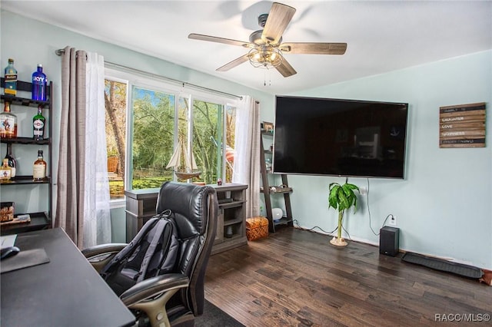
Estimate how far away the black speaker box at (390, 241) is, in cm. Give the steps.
Opposite edges: (389, 226), (389, 256)
Actual span ~ 38.2 cm
Span in pixels = 256 - 226 = 30 px
Focal length ~ 250 px
Depth = focal length * actual span / span in pixels = 250 * 38.2 / 30 = 318.3 cm
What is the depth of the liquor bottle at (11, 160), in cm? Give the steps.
Opposite edges: (7, 144), (15, 175)
Actual span ~ 27.3 cm
Span in pixels = sqrt((15 - 7)**2 + (175 - 144)**2) = 32 px
Depth = focal length * actual span / span in pixels = 250 * 27.3 / 32 = 213.3 cm
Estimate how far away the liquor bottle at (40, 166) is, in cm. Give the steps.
Opposite edges: (40, 149), (39, 179)
Actual span ~ 26.0 cm
Span in pixels = sqrt((40 - 39)**2 + (179 - 149)**2) = 30 px
Depth = focal length * actual span / span in pixels = 250 * 26.0 / 30 = 216.7 cm
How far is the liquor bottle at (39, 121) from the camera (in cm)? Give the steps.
Opposite edges: (39, 106), (39, 140)
Actual span ~ 29.3 cm
Span in pixels = 140 - 106 = 34 px
Depth = focal length * actual span / span in pixels = 250 * 29.3 / 34 = 215.4 cm
